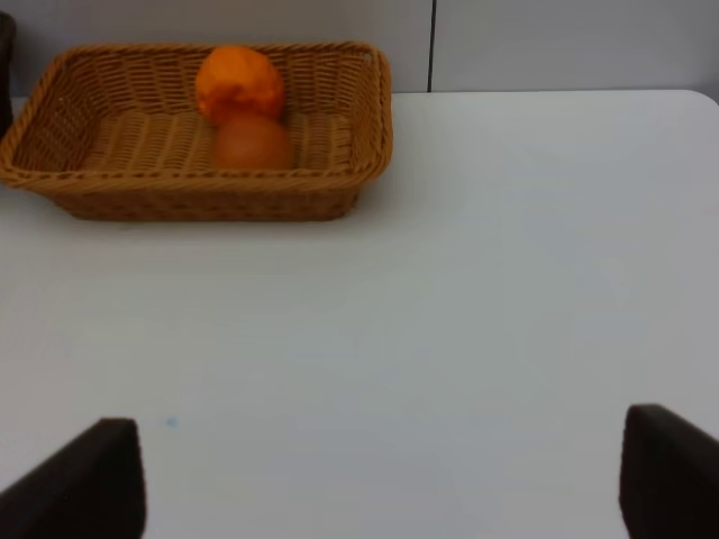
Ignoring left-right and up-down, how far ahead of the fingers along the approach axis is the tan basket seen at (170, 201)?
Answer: 15.8 inches
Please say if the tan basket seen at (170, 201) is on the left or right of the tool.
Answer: Left
